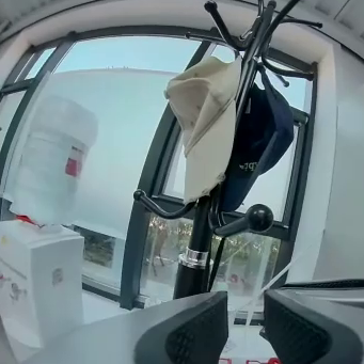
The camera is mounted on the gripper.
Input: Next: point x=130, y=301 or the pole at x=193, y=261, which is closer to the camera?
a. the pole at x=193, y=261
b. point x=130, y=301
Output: a
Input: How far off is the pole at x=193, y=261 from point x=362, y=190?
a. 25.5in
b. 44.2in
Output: a
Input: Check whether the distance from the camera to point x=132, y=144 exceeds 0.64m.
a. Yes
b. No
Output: a
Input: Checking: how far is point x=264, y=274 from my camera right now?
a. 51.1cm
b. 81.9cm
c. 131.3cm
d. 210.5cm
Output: b
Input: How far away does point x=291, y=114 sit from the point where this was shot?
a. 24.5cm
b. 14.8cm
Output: a
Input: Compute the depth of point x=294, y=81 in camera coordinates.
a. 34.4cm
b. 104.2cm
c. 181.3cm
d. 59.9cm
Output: b
